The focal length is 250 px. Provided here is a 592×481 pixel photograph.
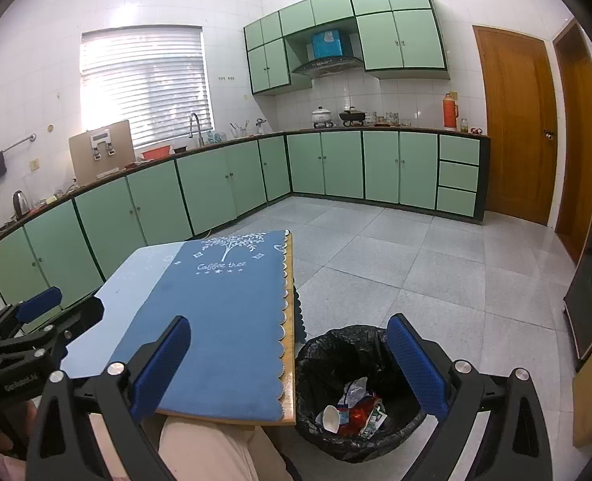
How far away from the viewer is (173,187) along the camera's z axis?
1760mm

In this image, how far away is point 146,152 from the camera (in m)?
1.60

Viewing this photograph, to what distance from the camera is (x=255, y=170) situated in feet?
7.97

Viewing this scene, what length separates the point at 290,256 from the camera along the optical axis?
63.0 cm

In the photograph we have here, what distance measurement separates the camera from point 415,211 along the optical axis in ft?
6.96

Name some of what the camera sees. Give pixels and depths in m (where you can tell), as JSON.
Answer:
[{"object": "sink tap", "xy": [201, 140], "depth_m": 2.298}, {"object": "trash", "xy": [351, 409], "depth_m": 0.540}, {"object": "stove", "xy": [324, 125]}, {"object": "red flask", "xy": [450, 111], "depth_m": 1.617}, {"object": "black-lined bin", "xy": [368, 448], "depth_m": 0.322}, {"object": "range hood", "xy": [327, 65], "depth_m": 2.077}]

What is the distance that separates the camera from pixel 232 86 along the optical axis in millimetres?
2530

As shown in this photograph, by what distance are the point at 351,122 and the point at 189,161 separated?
1.71 metres

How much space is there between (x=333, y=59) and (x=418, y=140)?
3.908 ft

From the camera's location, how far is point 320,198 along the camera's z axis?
275.4cm

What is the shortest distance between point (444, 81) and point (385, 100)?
0.74 m

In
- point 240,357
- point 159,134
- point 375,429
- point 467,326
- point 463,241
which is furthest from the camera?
point 159,134

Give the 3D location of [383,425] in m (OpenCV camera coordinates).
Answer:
(0.256, 0.525, 0.519)

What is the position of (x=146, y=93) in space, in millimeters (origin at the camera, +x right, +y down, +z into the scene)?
(-1464, -1476, 1763)

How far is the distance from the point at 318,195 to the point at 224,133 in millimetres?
1336

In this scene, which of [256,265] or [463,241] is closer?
[256,265]

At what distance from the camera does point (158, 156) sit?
1651mm

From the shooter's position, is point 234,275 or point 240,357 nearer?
point 240,357
